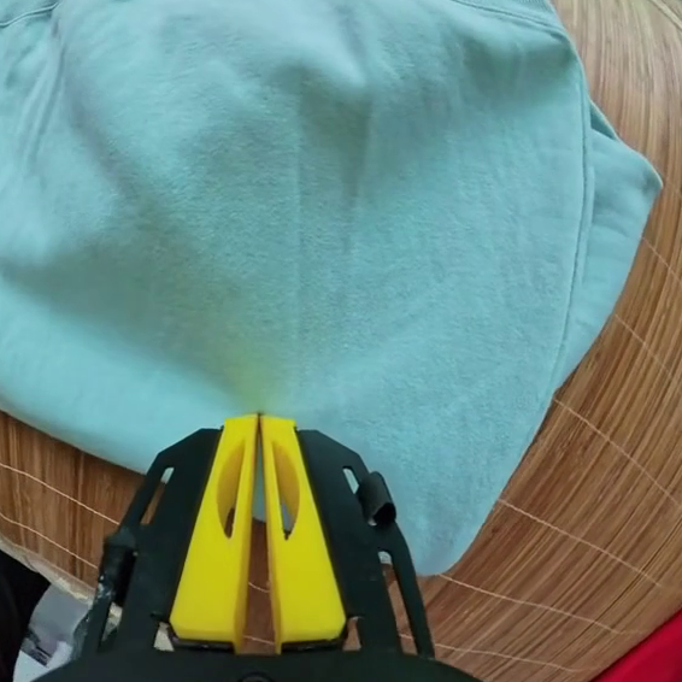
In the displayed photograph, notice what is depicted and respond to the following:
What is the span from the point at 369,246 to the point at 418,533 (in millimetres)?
137

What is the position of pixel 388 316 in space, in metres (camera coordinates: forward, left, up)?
(0.150, -0.021, 0.011)

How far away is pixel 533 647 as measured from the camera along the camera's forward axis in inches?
8.30

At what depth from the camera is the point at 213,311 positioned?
0.493 feet

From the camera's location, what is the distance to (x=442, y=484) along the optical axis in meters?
0.147

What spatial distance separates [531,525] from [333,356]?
0.584 feet

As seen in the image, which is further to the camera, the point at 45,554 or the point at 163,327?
the point at 45,554

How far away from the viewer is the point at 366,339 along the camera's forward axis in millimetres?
151

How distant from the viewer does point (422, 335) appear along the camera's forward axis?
14.9 cm

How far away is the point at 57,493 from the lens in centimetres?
17.5

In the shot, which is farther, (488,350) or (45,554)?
(45,554)

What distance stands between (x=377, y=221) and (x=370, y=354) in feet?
0.188

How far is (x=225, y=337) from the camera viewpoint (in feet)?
0.501

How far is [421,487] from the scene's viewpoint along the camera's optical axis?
5.85 inches

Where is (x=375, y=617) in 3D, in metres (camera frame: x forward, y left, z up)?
(0.052, -0.010, -0.053)

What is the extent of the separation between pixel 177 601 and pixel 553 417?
20.7 centimetres

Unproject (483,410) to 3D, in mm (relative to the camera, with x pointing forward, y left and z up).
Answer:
(145, -65, -27)

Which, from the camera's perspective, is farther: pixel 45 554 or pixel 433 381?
pixel 45 554

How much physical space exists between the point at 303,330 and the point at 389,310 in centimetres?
3.9

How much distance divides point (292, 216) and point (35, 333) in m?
0.155

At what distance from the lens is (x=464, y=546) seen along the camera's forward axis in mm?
151
